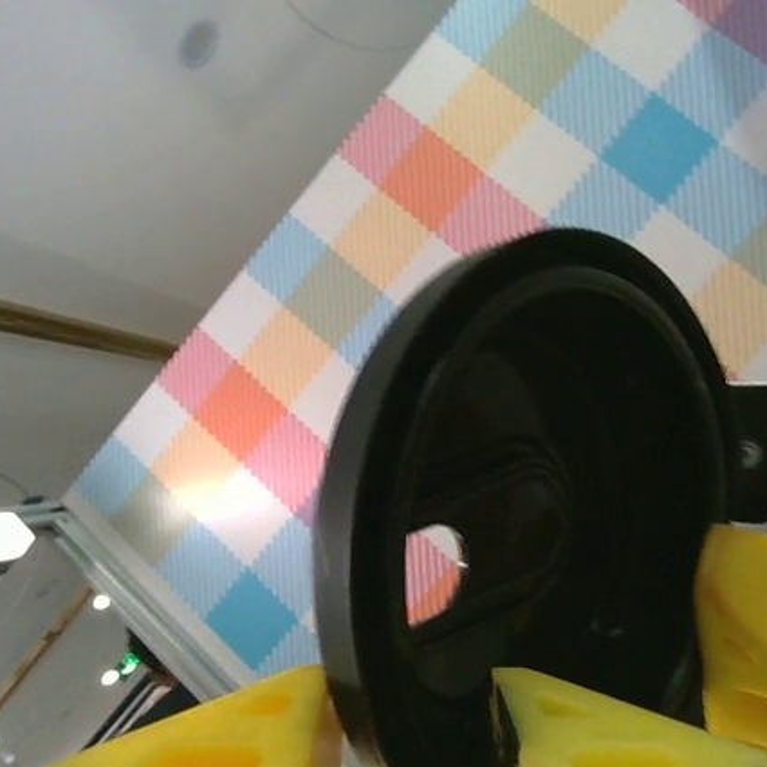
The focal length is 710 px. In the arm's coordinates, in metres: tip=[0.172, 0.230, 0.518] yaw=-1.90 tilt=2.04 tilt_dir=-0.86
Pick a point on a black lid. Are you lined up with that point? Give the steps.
Black lid: pixel (535, 410)
Spot straight below the gripper: (467, 755)
Gap right in the image ≈ 0.047 m
Gap up in the image ≈ 0.018 m
Image right, in the arm's axes = (cos(yaw), sin(yaw)) = (cos(-1.90), sin(-1.90)) = (-0.323, -0.946)
Image up, in the arm's axes = (-sin(yaw), cos(yaw)) = (0.946, -0.323)
Move = gap right * image right + gap up * image up = 0.047 * (-0.323, -0.946) + 0.018 * (0.946, -0.323) = (0.002, -0.050) m
Goal = tip + move = (0.172, 0.230) + (0.002, -0.050) = (0.174, 0.180) m
Length of the move = sqrt(0.002^2 + (-0.050)^2) = 0.050 m
Lined up (within 0.02 m)? 0.050 >= 0.02, so no
